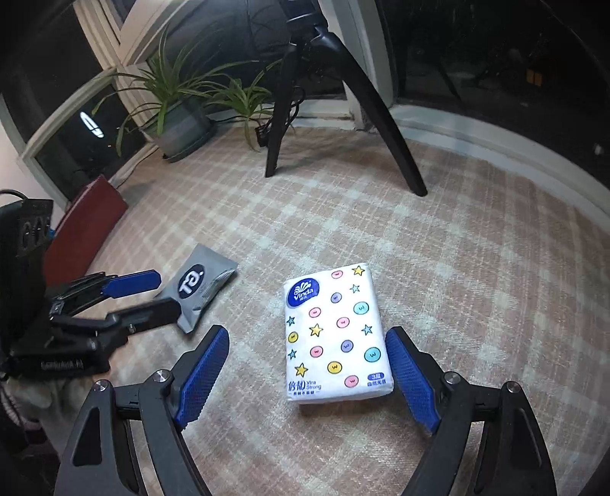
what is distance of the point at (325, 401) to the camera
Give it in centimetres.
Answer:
Approximately 9.9 centimetres.
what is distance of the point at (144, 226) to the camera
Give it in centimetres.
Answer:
Approximately 30.1 centimetres.
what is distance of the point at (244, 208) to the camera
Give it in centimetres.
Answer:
Approximately 23.6 centimetres.
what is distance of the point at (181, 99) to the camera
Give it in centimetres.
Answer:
Approximately 32.1 centimetres.
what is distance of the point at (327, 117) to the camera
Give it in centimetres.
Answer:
Approximately 30.3 centimetres.
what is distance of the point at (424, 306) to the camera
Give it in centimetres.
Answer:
Approximately 13.3 centimetres.
